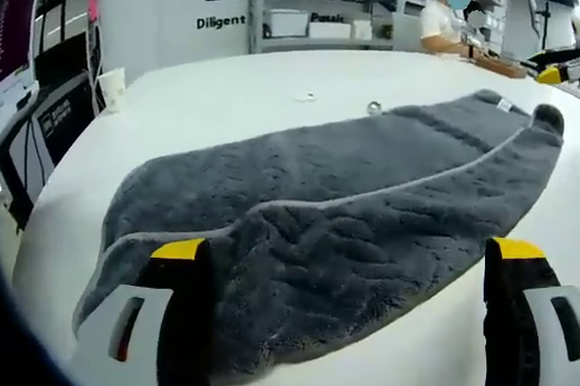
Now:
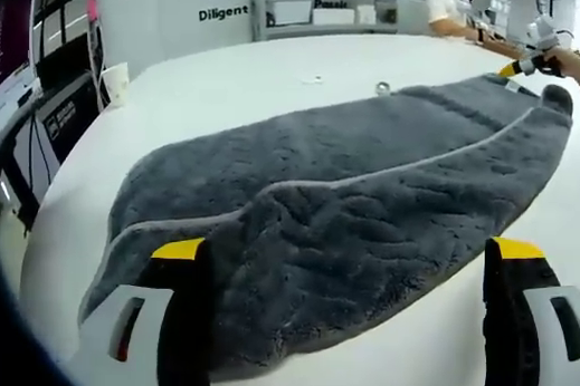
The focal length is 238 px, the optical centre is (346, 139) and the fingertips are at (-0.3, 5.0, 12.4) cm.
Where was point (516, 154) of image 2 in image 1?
[504, 176]
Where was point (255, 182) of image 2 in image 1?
[245, 199]
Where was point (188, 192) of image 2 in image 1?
[181, 206]
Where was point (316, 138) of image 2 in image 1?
[307, 158]
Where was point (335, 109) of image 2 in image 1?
[326, 129]
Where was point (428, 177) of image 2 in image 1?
[414, 200]
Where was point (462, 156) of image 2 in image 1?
[448, 179]
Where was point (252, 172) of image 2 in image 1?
[242, 189]
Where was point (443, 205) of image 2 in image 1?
[426, 227]
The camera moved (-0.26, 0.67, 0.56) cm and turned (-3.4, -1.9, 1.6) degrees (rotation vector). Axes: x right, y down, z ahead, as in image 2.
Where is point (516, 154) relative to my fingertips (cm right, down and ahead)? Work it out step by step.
In image 1: (504, 176)
Lens distortion: too large to triangulate
Depth ≈ 21.3 cm
Right of the camera ≈ 18.8 cm
Down from the camera ≈ 1.6 cm
From the fingertips = (right, down, depth) − fingertips = (18.8, 1.6, 21.3) − (-0.3, 5.0, 12.4) = (19.1, -3.4, 8.9) cm
Between the fingers? no
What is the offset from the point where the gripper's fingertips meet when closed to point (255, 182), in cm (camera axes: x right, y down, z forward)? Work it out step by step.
In image 1: (245, 199)
Lens distortion: small
Corrected for the turn = (245, 199) rotated by (3.4, 1.9, -1.6) degrees = (257, 186)
Disparity in y = 186 − 182 = 4 px, too small to triangulate
Depth ≈ 16.9 cm
Right of the camera ≈ -6.9 cm
Down from the camera ≈ 3.2 cm
From the fingertips = (right, down, depth) − fingertips = (-6.9, 3.2, 16.9) − (-0.3, 5.0, 12.4) = (-6.6, -1.8, 4.5) cm
Between the fingers? no
